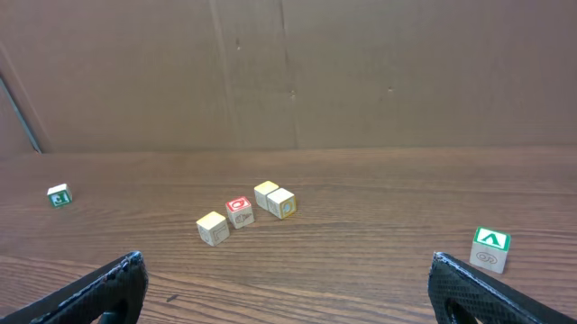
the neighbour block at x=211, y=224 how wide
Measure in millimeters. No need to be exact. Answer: About 38 millimeters
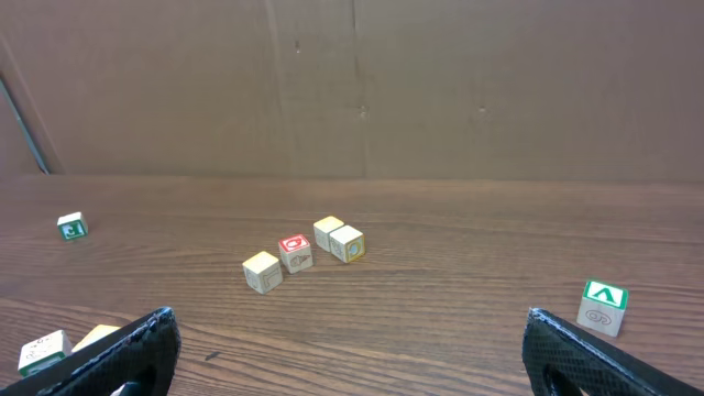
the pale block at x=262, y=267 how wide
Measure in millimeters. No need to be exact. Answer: About 41 millimeters
